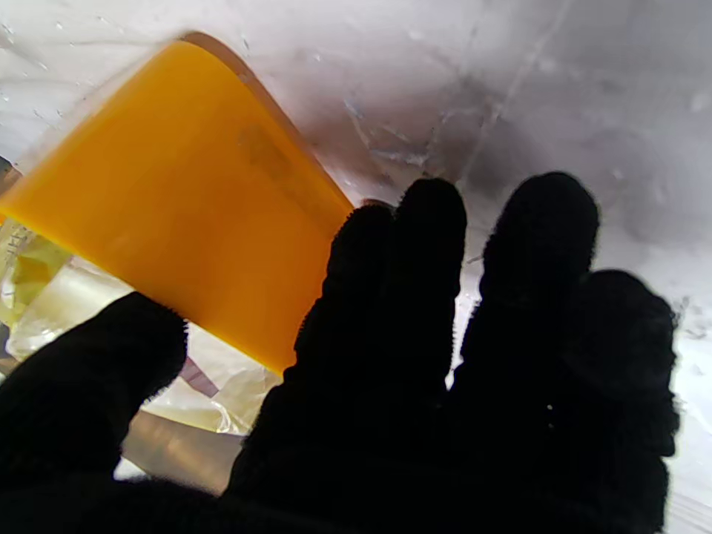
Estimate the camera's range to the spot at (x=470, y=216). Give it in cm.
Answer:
11.3 cm
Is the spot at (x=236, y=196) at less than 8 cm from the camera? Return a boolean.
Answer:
False
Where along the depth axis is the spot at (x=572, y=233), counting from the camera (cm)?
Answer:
9.1 cm
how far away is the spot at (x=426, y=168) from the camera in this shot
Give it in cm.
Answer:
10.7 cm
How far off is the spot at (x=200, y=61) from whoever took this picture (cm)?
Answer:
11.3 cm
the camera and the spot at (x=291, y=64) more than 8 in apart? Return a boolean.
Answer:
False
